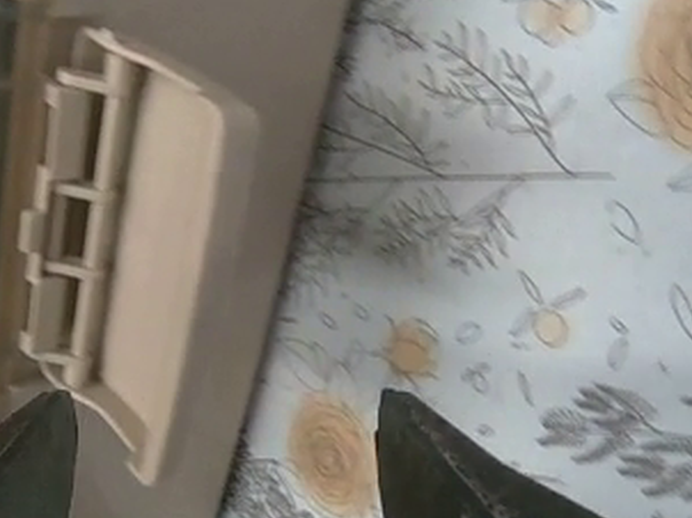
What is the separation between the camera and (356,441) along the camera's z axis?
29.0 centimetres

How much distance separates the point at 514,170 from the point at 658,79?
0.04 metres

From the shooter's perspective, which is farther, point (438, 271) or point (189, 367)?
point (438, 271)

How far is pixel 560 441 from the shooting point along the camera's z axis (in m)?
0.24

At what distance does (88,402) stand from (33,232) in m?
0.04

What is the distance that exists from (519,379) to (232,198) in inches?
4.19

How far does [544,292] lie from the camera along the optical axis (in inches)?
9.28

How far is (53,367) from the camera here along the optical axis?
216 millimetres

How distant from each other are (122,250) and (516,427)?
0.380 ft

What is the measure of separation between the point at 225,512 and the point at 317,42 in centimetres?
18.6

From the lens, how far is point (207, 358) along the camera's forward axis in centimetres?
19.0

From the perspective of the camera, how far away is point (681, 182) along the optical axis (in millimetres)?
208

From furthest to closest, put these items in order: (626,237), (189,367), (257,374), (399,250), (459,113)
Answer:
(257,374)
(399,250)
(459,113)
(626,237)
(189,367)

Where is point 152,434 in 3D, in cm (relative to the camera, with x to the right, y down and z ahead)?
(-4.3, 3.9, 19.7)

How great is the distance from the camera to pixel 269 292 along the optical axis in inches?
11.73

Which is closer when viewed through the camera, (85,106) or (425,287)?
(85,106)

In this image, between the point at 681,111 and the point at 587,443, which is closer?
the point at 681,111

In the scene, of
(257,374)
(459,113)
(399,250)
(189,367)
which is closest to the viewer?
(189,367)

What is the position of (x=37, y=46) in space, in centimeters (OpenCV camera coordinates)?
(-6.8, -4.7, 19.3)

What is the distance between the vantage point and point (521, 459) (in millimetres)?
246

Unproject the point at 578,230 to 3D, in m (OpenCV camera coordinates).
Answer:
(0.056, -0.007, 0.227)

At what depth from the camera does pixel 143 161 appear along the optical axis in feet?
0.63
